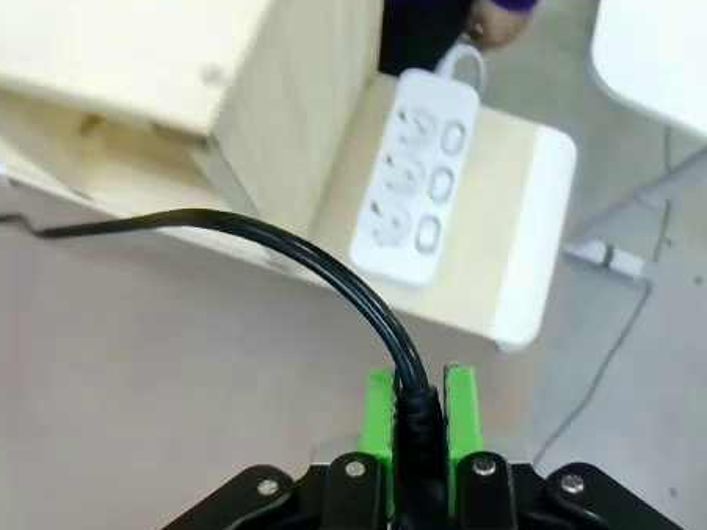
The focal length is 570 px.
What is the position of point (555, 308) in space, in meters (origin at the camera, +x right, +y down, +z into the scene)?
(0.532, 0.116, 1.434)

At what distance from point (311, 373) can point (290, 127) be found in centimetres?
27.3

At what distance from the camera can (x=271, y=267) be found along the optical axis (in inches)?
18.50

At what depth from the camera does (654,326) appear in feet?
4.645

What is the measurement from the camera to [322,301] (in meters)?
0.513

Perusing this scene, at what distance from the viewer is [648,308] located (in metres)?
1.426

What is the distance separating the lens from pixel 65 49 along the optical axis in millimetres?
188

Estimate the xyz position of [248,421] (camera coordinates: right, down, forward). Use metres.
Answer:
(-0.096, 0.140, 0.495)

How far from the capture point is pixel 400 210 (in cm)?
43.7

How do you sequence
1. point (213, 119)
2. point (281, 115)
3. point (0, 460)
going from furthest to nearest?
1. point (0, 460)
2. point (281, 115)
3. point (213, 119)

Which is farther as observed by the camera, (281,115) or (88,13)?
(281,115)

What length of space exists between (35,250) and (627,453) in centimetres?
144.2

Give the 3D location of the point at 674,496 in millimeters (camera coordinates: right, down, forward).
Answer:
(883, 661, 1322)

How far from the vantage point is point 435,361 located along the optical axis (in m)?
0.505

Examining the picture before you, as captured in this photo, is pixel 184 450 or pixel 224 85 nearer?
pixel 224 85

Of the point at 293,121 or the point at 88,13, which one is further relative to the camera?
the point at 293,121

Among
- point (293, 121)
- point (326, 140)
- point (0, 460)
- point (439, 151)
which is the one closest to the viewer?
point (293, 121)

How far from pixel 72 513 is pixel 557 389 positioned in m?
1.219

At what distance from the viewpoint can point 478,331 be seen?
459 mm

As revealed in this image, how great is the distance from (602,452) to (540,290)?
3.686 ft

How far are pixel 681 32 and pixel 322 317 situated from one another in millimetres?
558

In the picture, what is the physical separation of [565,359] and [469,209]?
3.516 ft

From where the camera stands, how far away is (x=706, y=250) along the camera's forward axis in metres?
1.457
